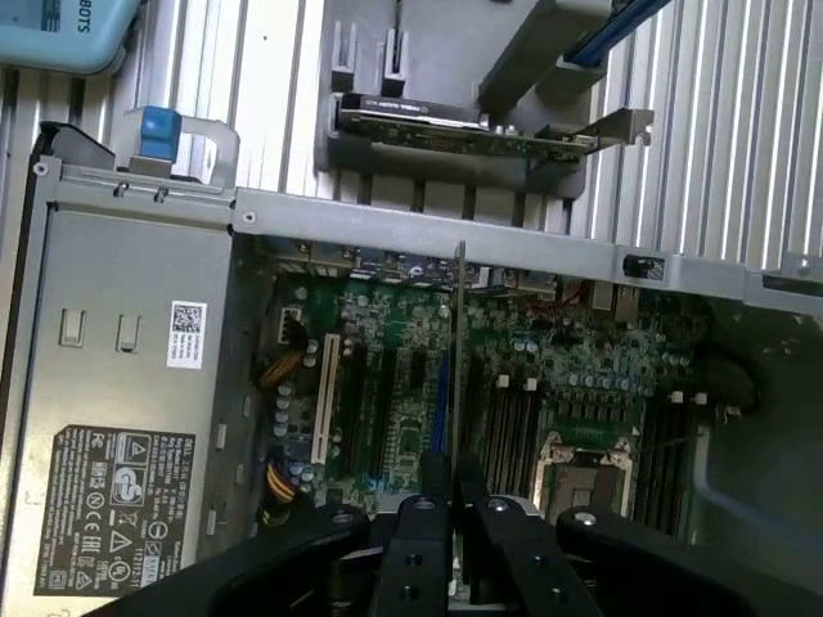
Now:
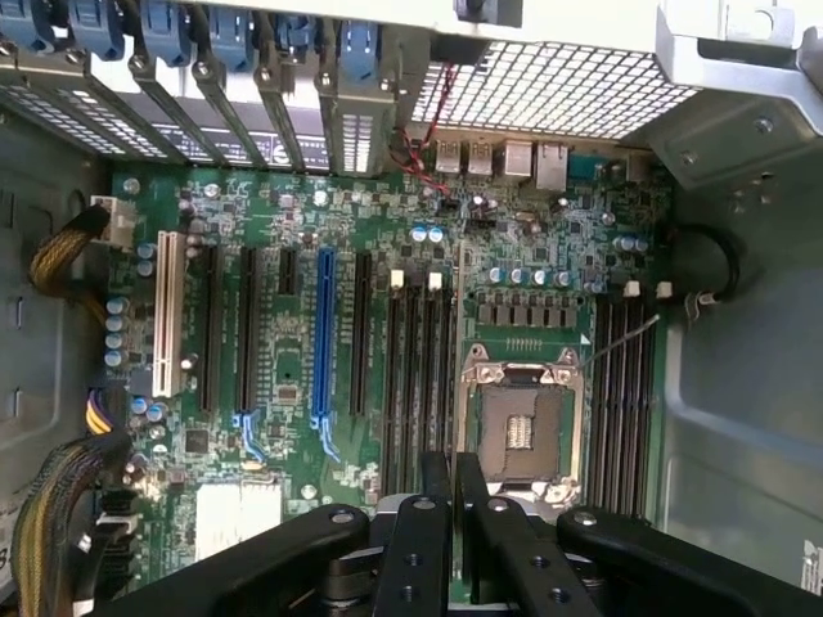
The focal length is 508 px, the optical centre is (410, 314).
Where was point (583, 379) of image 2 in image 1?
[632, 463]
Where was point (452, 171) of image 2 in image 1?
[549, 300]
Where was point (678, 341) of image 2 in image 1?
[706, 438]
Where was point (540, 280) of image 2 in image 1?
[606, 385]
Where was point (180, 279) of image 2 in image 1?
[336, 370]
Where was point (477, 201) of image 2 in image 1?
[566, 322]
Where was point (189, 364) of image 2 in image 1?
[340, 439]
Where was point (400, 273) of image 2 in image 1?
[506, 377]
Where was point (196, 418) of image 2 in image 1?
[335, 479]
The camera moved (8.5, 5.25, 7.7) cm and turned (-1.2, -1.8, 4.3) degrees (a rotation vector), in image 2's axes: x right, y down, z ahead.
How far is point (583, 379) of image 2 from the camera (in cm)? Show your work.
Same point in image 1: (632, 463)
Lens distortion: small
Corrected for the turn = (632, 463) rotated by (1.2, 1.8, -4.3) degrees = (660, 436)
Disparity in x = 660 - 583 = 77 px
Pixels from centre = 660 - 410 = 250 px
Depth = (focal length · move right - pixels from centre · move ahead) / disparity = (508 · 8.5 - 250 · 7.7) / 77 = (4318 - 1925) / 77 = 2393 / 77 = 31.1 cm
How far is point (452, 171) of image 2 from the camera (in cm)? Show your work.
Same point in image 1: (549, 300)
Lens distortion: small
Corrected for the turn = (549, 300) rotated by (1.2, 1.8, -4.3) degrees = (565, 278)
Disparity in x = 565 - 452 = 113 px
Pixels from centre = 565 - 410 = 155 px
Depth = (focal length · move right - pixels from centre · move ahead) / disparity = (508 · 8.5 - 155 · 7.7) / 113 = (4318 - 1193.5) / 113 = 3124.5 / 113 = 27.7 cm
